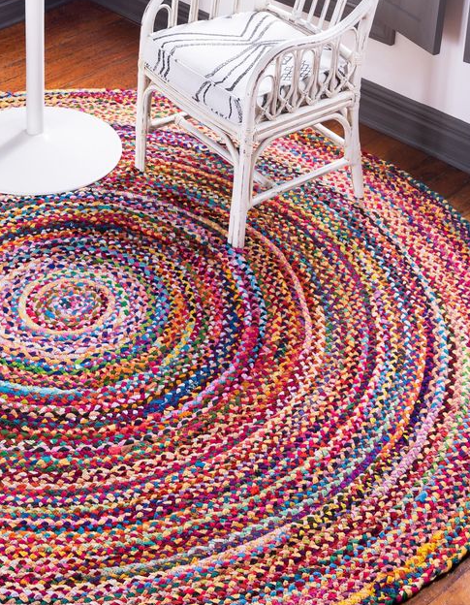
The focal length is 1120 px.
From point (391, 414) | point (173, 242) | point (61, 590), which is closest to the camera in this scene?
point (61, 590)

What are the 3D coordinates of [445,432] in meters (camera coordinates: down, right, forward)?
(0.29, 0.48, 2.55)

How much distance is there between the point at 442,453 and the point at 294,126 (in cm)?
97

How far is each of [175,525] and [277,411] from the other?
0.40 meters

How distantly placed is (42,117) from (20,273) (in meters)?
0.64

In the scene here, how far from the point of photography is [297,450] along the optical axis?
249 centimetres

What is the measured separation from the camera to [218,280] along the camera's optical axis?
2.95m

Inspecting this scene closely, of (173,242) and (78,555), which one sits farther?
(173,242)

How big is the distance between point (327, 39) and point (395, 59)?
30.0 inches

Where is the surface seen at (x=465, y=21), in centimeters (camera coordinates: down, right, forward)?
(-83, 68, 326)

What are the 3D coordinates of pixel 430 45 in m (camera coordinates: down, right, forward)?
(-0.75, 0.57, 3.21)

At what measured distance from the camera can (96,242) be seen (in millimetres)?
3047

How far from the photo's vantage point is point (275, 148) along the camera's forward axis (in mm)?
3475

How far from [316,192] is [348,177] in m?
0.14

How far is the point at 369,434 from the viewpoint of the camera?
2.54 m

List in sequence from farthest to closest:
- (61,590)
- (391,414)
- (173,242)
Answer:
(173,242)
(391,414)
(61,590)

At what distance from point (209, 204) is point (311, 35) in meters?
0.56

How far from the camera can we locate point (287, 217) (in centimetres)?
318

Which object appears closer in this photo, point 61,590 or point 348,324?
point 61,590

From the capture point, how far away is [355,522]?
7.67 ft

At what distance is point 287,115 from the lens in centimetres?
292

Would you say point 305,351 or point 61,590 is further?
point 305,351

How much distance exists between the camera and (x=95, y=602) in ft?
7.07
